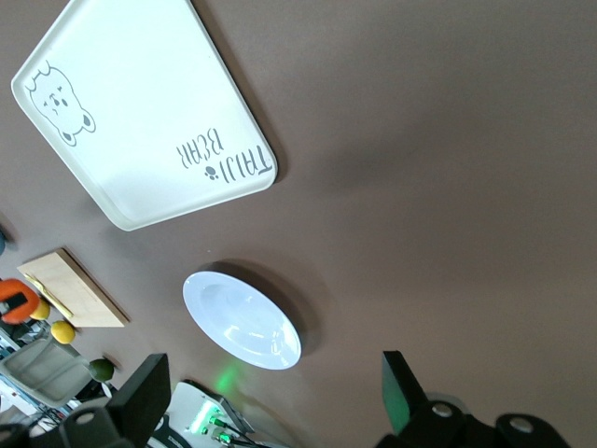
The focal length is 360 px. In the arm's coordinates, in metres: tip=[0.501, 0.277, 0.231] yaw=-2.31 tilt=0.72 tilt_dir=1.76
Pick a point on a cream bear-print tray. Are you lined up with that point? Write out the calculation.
Cream bear-print tray: pixel (127, 88)
Spot straight below the gripper: (404, 147)
Gap right in the image ≈ -0.336 m
Gap up in the image ≈ 0.011 m
Image right, in the arm's axes = (cos(yaw), sin(yaw)) = (cos(-2.31), sin(-2.31)) = (-0.674, -0.739)
Image up, in the arm's axes = (-sin(yaw), cos(yaw)) = (0.739, -0.674)
Move = gap right × image right + gap up × image up = -0.336 × (-0.674, -0.739) + 0.011 × (0.739, -0.674) = (0.235, 0.241) m
New position = tip + move = (0.501, 0.277) + (0.235, 0.241) = (0.736, 0.518) m
Length of the move = √(0.235² + 0.241²) = 0.337 m
Lined up (within 0.02 m)? 0.337 ≥ 0.02, so no
